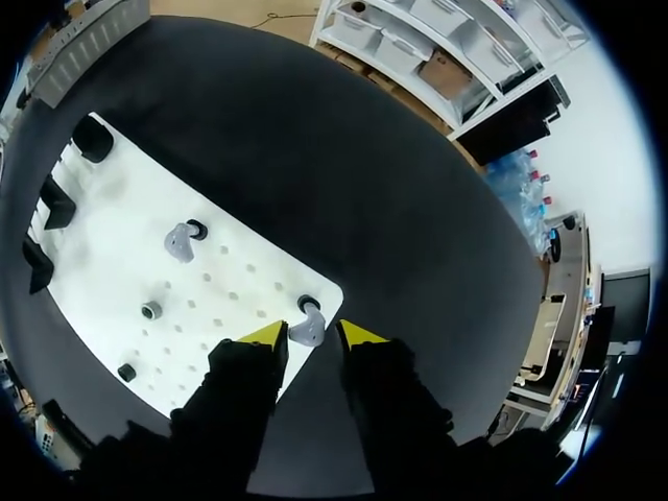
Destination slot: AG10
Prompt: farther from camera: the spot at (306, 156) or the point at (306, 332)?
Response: The spot at (306, 156) is deeper.

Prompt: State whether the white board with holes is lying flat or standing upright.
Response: Lying flat

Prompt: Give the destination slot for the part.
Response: AG10

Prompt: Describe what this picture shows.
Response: A gripper with yellow-marked fingers is positioned around a small grey piece over a white board with holes on a dark table, with shelves of bins and some bottles in the background.

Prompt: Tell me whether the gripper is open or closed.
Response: Partly open

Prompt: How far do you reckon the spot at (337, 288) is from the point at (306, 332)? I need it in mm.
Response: Somewhere around 47 mm.

